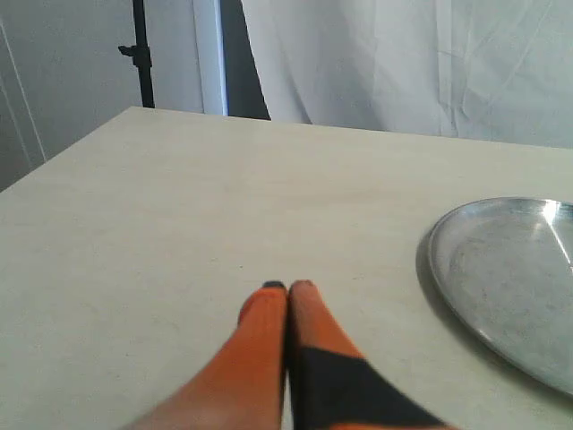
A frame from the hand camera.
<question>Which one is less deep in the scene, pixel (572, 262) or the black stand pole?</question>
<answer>pixel (572, 262)</answer>
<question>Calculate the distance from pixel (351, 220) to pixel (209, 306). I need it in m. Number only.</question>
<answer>0.182</answer>
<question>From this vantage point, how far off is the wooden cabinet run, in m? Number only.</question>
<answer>Not in view</answer>
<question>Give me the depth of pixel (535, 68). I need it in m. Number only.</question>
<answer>0.694</answer>
